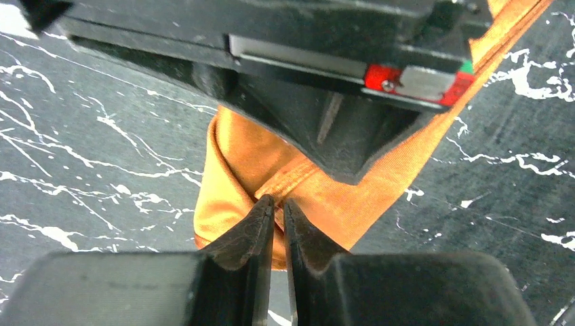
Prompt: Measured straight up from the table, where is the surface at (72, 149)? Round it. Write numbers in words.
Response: zero centimetres

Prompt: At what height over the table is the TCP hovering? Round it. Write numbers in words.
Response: three centimetres

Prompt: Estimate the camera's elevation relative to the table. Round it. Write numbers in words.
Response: seventeen centimetres

